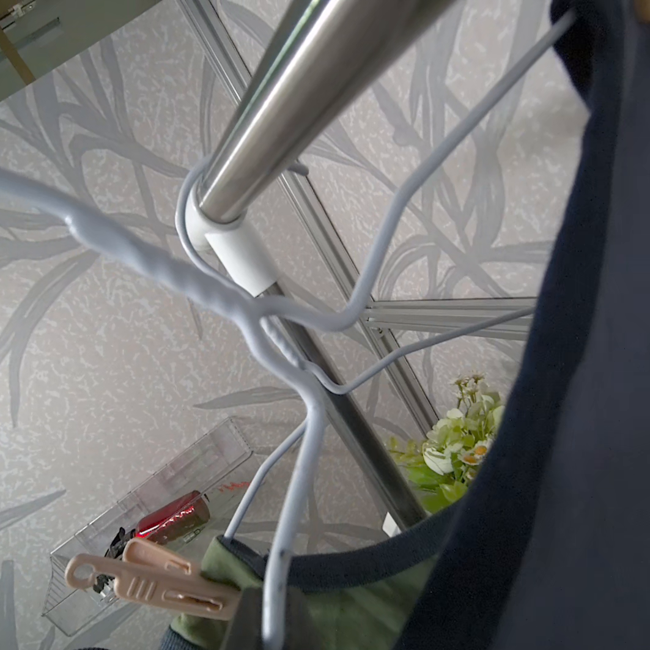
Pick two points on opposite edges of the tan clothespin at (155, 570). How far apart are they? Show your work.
Actual span ≈ 2.6 cm
Opposite edges: (147, 605), (161, 546)
Span in pixels = √((161 - 147)² + (605 - 546)²) = 61 px
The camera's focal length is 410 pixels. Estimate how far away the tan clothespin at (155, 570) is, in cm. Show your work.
Distance from the camera = focal length × actual span / span in pixels = 410 × 2.6 / 61 = 17.5 cm
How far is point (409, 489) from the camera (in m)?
0.247
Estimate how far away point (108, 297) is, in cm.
63.3
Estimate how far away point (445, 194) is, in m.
0.450
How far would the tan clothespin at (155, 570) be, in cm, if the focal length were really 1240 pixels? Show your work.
Distance from the camera = focal length × actual span / span in pixels = 1240 × 2.6 / 61 = 52.9 cm
